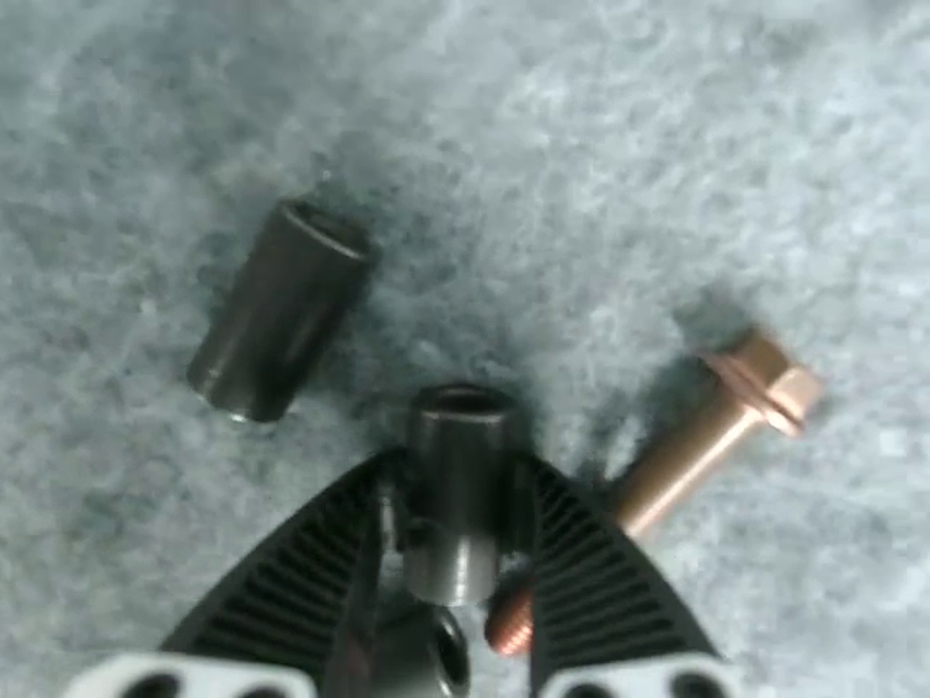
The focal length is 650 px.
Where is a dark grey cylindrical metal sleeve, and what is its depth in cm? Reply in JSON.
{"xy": [301, 277], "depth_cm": 10.1}
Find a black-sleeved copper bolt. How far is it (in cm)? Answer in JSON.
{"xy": [766, 388], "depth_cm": 9.9}
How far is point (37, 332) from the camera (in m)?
0.121
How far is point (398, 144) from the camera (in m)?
0.109
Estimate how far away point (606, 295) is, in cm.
11.1
